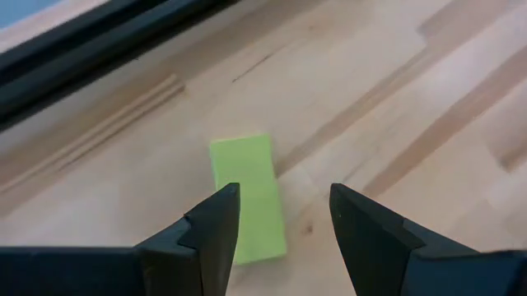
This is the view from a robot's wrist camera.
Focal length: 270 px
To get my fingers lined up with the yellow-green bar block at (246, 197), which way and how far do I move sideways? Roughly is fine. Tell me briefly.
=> Maybe 2 cm left.
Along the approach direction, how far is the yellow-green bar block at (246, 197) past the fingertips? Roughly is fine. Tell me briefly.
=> 2 cm ahead.
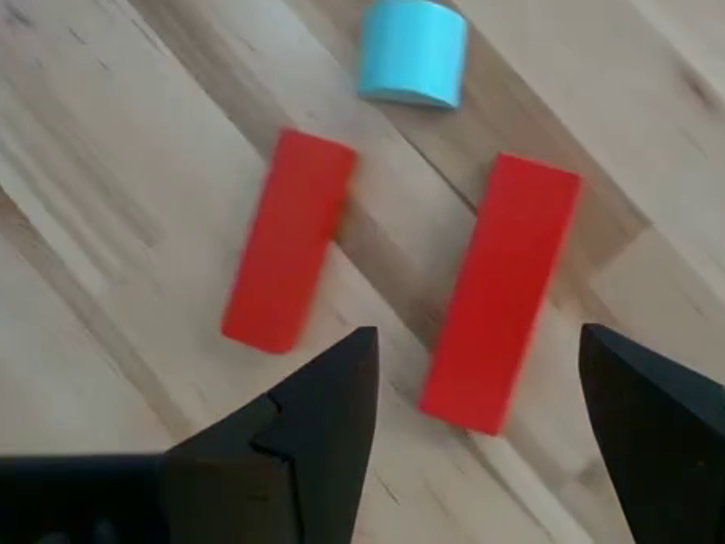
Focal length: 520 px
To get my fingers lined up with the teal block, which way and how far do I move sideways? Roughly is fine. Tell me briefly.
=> Maybe 2 cm left.
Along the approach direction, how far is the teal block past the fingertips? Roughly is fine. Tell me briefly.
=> 8 cm ahead.
